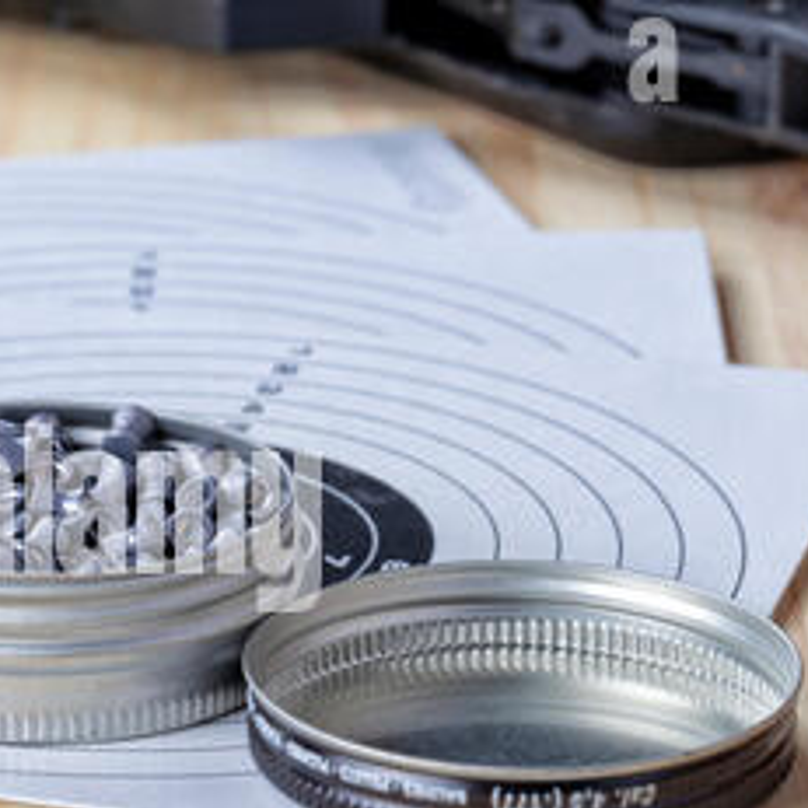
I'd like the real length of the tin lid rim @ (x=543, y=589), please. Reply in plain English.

I'd guess 6.2 cm.

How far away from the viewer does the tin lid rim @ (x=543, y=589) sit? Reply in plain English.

That's 42.3 cm.

